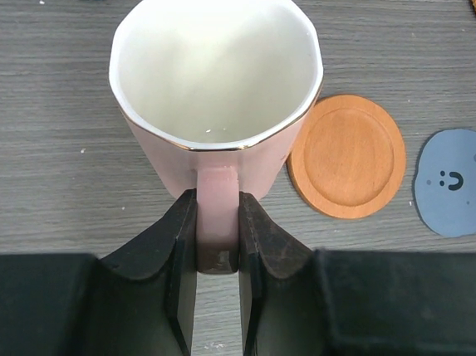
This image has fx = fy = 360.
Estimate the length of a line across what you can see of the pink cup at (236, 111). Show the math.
Real size ~ 7.5 cm
Edge pixels: (147, 155), (322, 71)
Size in the image = sqrt((322 - 147)**2 + (155 - 71)**2) = 194 px
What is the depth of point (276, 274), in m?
0.07
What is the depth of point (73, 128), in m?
0.23
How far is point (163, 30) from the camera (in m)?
0.15
